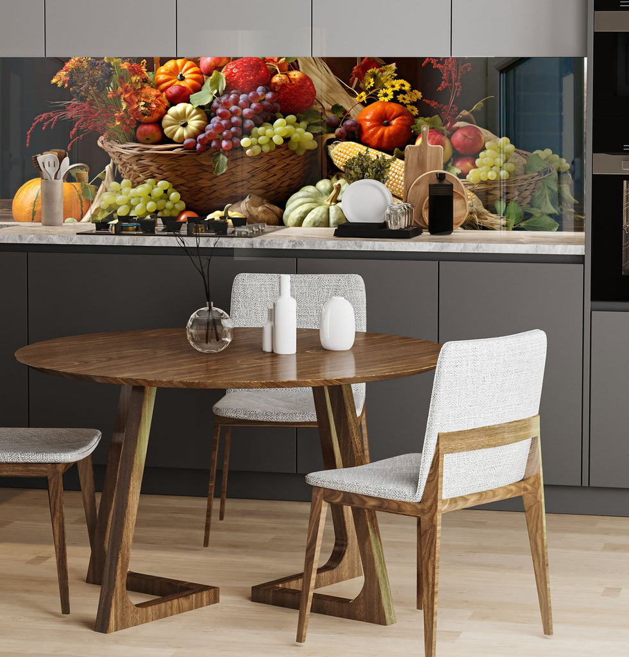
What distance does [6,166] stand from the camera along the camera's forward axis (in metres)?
7.81

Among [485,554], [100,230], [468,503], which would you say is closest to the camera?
[468,503]

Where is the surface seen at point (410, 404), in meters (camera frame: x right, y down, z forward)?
(0.36, 0.28, 6.57)

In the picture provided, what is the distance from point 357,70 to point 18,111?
1507mm

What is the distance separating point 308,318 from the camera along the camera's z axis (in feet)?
20.1

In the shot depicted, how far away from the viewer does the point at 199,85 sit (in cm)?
763

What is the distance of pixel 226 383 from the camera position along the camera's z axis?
4.12 m

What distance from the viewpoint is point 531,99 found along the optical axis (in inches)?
283

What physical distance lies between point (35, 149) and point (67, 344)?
9.62 ft

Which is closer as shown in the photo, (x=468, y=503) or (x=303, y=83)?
(x=468, y=503)

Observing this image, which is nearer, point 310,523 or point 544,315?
point 310,523

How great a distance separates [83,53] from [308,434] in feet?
6.02

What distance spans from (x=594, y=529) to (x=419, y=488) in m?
2.29

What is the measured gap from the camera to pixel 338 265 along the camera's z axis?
6573 mm

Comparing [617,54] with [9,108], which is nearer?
[617,54]

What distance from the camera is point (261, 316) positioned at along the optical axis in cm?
618

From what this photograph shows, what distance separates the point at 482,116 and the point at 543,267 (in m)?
1.21

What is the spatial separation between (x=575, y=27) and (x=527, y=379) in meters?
2.66

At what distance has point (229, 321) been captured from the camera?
191 inches

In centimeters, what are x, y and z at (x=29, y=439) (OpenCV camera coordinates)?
(-82, 32, 506)

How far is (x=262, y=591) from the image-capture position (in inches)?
198

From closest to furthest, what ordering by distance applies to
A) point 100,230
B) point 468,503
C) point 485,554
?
point 468,503 → point 485,554 → point 100,230

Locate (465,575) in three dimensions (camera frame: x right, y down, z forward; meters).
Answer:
(0.46, 0.76, 5.41)
